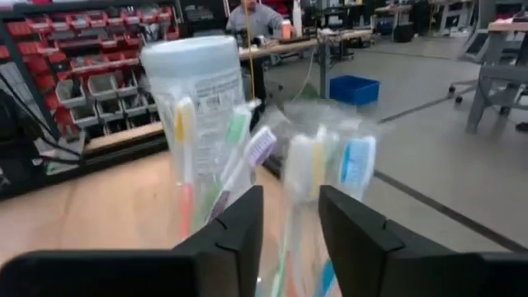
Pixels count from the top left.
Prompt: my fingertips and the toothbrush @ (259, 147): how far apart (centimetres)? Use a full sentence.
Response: Measured at the fingertips, my distance to the toothbrush @ (259, 147) is 10.2cm.

